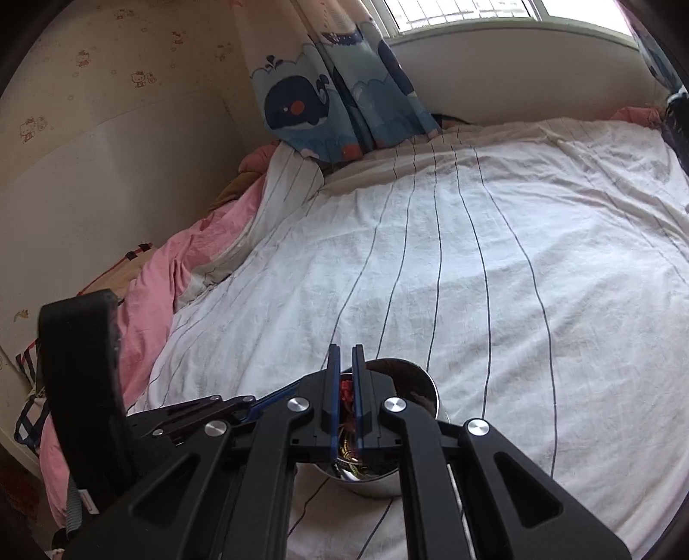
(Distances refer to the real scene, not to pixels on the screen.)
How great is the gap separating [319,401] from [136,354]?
1.364ft

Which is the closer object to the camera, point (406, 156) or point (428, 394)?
point (428, 394)

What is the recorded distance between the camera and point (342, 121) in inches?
27.93

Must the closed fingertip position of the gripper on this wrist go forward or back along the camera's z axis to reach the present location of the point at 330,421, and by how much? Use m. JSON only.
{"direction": "back", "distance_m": 0.055}

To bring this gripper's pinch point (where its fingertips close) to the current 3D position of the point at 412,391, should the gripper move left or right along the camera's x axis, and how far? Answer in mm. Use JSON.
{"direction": "right", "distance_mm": 48}

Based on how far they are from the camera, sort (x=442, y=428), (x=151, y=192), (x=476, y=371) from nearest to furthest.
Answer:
1. (x=442, y=428)
2. (x=476, y=371)
3. (x=151, y=192)

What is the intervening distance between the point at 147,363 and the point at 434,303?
44.0 centimetres

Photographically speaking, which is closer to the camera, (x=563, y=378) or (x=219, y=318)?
(x=563, y=378)

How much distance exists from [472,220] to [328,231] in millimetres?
293

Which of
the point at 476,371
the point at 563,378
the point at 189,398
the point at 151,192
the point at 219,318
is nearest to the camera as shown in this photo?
the point at 563,378

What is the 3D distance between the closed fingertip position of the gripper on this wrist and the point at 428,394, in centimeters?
7.1

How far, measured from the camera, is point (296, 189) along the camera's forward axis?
698 millimetres

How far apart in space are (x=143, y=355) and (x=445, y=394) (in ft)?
1.433

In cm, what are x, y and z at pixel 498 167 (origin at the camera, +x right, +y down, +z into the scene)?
(32.8, -26.0, 45.7)

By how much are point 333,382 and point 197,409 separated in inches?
3.91

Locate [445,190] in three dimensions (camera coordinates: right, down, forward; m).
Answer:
(0.199, -0.199, 0.481)

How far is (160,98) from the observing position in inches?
26.20

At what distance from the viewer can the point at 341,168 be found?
787mm

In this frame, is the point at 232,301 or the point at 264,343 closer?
the point at 264,343

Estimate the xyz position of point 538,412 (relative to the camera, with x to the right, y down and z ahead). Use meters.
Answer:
(0.131, 0.084, 0.131)

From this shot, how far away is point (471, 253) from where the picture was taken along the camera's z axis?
12.40 inches

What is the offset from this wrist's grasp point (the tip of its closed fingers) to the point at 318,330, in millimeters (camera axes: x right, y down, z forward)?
(-32, 9, 166)

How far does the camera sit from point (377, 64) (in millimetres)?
603

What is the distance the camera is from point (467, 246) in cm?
33.2

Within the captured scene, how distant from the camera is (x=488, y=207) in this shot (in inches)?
15.08

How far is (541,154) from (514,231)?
1.080 feet

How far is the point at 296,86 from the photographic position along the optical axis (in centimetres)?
69.9
